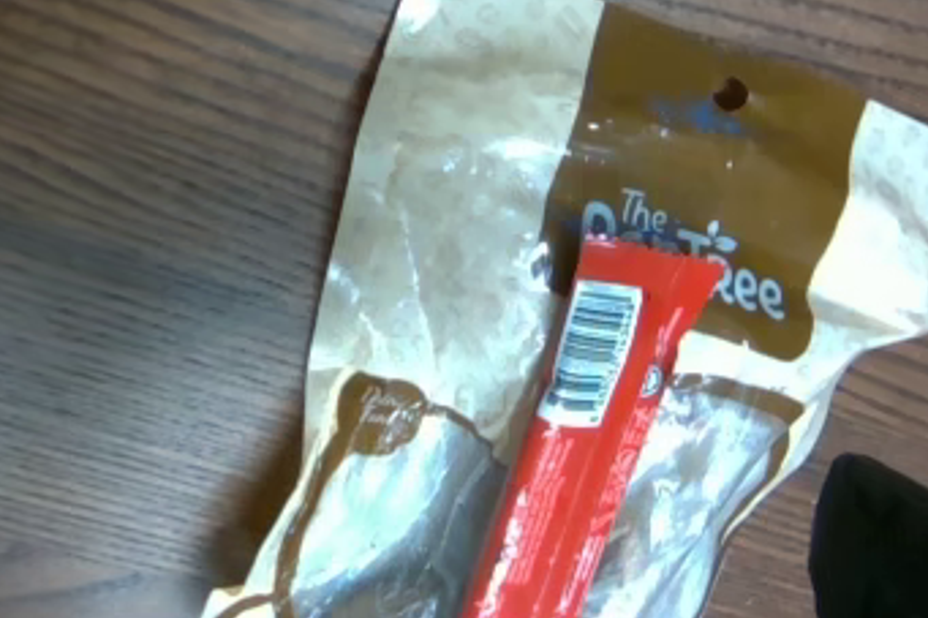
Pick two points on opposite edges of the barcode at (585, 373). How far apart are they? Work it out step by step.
True size ≈ 3.2 cm
Opposite edges: (571, 422), (613, 284)
Size in the image = √((613 − 571)² + (422 − 284)²) = 144 px
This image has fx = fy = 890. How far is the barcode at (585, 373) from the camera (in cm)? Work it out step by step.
Depth = focal length × true size ÷ size in the image = 890 × 3.2 ÷ 144 = 19.8 cm
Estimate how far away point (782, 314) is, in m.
0.201
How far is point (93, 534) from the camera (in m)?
0.237
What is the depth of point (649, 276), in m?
0.190
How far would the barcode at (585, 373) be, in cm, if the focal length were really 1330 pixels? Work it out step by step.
Depth = focal length × true size ÷ size in the image = 1330 × 3.2 ÷ 144 = 29.6 cm
